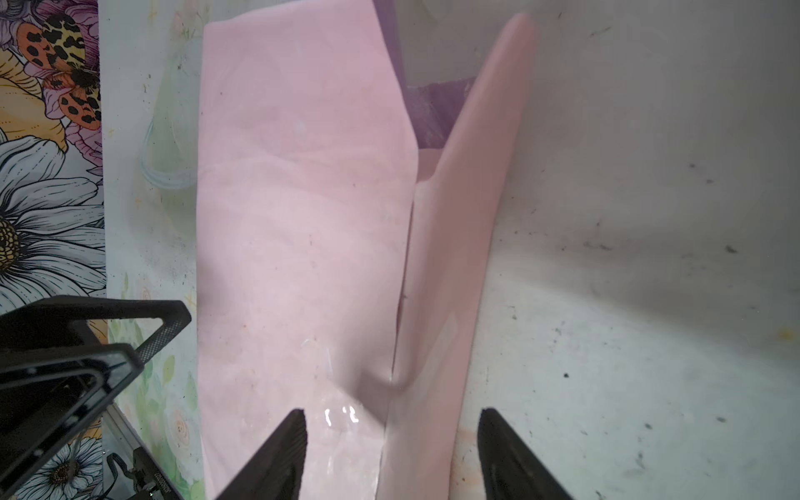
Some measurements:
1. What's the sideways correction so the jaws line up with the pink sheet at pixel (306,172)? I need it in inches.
1.2 in left
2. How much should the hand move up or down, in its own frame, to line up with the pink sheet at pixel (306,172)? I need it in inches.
2.7 in up
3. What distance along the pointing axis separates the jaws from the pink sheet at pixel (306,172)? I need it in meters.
approx. 0.044 m
